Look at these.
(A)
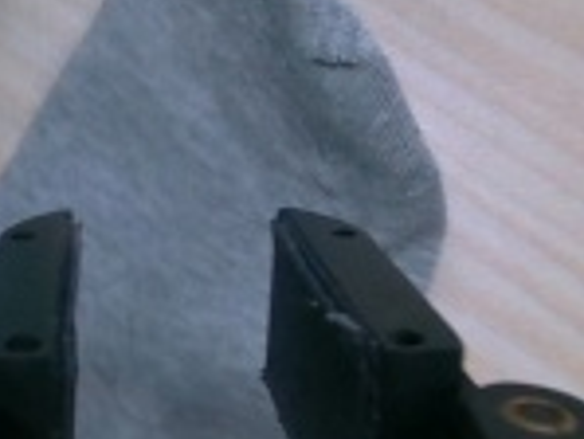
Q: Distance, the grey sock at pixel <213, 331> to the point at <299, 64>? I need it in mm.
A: 53 mm.
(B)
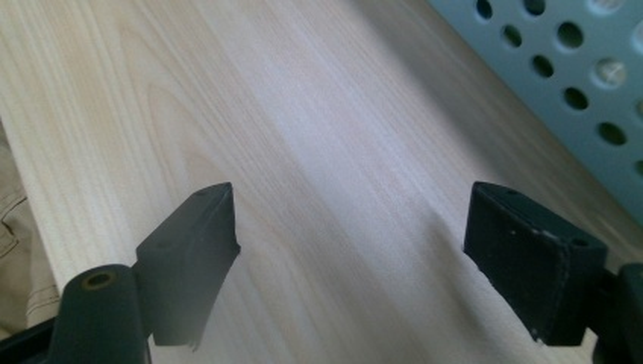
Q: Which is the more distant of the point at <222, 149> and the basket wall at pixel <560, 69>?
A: The point at <222, 149>.
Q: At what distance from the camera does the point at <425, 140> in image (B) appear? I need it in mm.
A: 132 mm.
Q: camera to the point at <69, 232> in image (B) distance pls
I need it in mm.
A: 140 mm.
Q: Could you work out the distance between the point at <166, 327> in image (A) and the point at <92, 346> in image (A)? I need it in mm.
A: 15 mm.
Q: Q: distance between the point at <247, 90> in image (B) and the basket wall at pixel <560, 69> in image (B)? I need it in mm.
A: 118 mm.
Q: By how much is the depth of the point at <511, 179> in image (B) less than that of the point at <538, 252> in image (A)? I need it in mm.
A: 55 mm.
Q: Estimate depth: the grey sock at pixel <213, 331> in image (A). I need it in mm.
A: 163 mm.
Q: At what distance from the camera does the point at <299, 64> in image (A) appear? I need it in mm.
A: 163 mm.
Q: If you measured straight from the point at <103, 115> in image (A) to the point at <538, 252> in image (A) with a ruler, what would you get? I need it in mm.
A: 88 mm.
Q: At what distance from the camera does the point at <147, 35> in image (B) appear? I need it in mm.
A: 164 mm.
